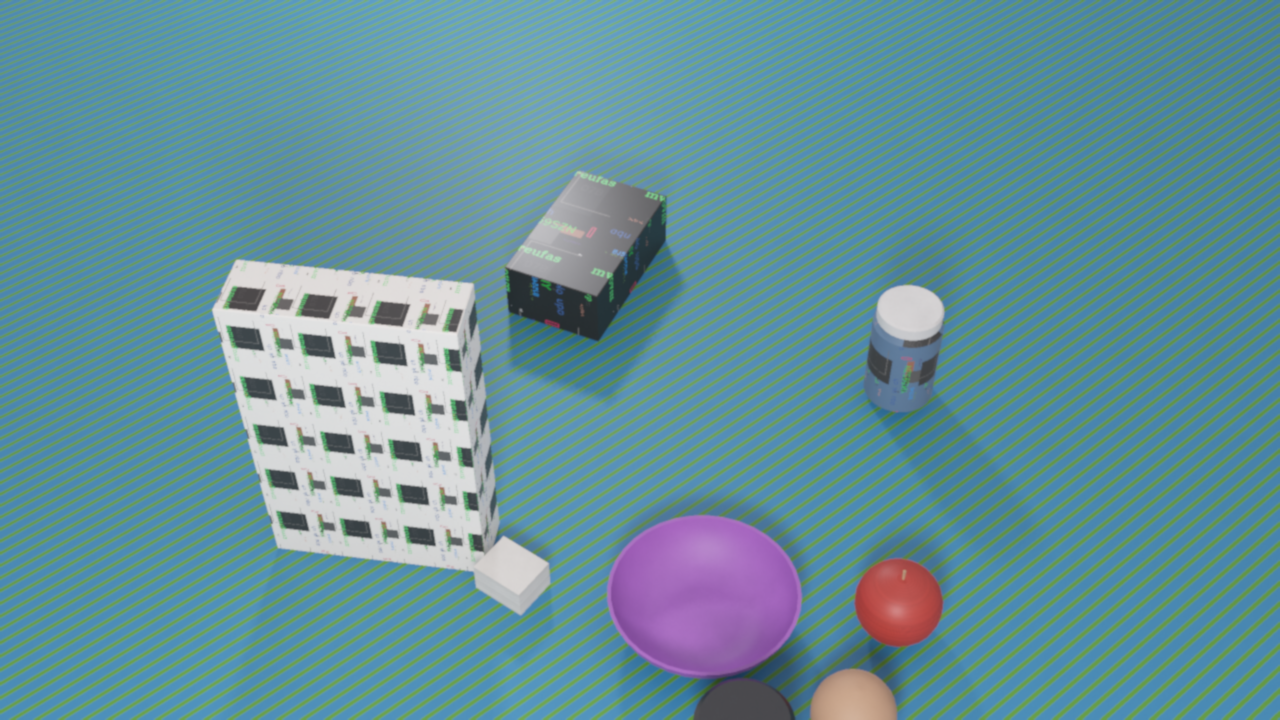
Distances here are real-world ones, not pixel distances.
1. The spot at pixel <517, 590> and the spot at pixel <611, 84>: distance?
0.74 m
2. Depth of the spot at pixel <351, 291> from the viewer?
1.19 m
3. Let me know the depth of the box at <586, 255>.
1.55 m
4. i need the depth for the spot at pixel <307, 544>
1.37 m
5. How far is the bowl at <704, 596> away from the spot at pixel <539, 312>?
0.37 m
